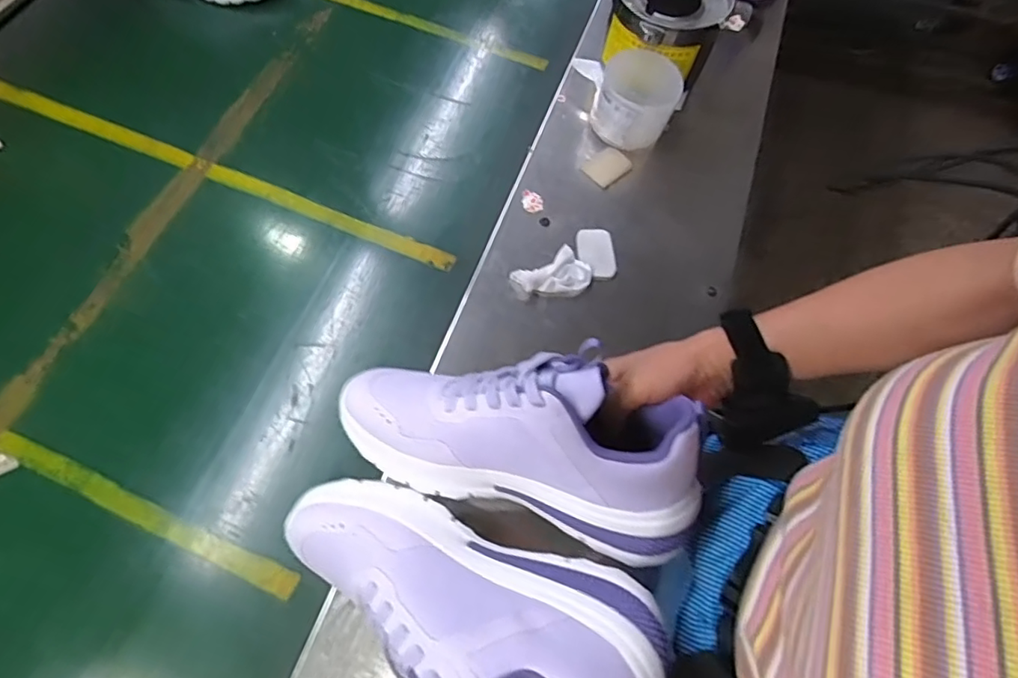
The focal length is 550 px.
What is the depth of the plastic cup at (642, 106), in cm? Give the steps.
Edge pixels: (654, 51), (620, 150)
Actual size ≈ 12.9 cm
Size in the image = √((654 − 620)² + (150 − 51)²) = 105 px
Distance = focal length × actual size ÷ size in the image = 550 × 12.9 ÷ 105 = 67.6 cm
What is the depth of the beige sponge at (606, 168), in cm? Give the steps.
Edge pixels: (590, 180), (623, 153)
Actual size ≈ 5.2 cm
Size in the image = √((623 − 590)² + (180 − 153)²) = 43 px
Distance = focal length × actual size ÷ size in the image = 550 × 5.2 ÷ 43 = 66.5 cm
